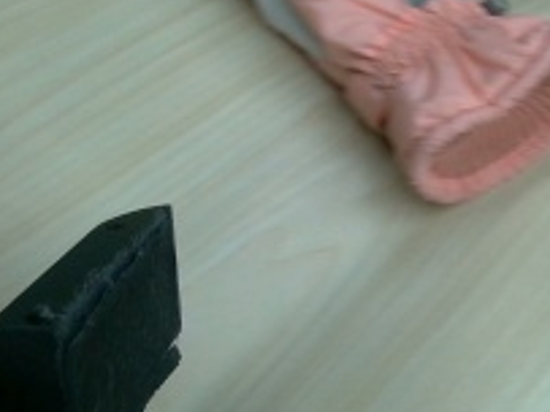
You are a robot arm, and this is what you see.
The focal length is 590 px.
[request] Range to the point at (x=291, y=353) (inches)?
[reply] About 8.3 inches.
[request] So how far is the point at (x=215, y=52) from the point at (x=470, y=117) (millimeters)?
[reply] About 129 millimeters.
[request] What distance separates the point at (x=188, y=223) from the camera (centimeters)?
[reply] About 23.4 centimeters.
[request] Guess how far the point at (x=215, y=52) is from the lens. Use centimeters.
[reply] About 27.4 centimeters.
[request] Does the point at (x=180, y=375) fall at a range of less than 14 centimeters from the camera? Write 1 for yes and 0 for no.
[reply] 0
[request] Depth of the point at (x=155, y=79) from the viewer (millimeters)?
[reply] About 266 millimeters.
